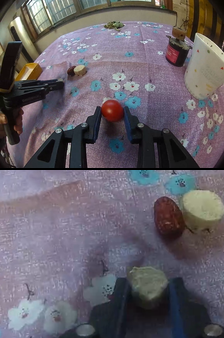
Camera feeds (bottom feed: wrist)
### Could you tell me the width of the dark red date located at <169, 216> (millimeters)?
17 mm.

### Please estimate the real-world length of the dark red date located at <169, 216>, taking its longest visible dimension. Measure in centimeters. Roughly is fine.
3 cm.

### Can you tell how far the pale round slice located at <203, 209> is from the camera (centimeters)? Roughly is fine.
14 cm.

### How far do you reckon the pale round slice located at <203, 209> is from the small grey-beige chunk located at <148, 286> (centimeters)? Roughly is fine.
6 cm.

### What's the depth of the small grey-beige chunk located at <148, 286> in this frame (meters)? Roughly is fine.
0.12 m.

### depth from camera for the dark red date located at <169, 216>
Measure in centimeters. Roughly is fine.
13 cm.

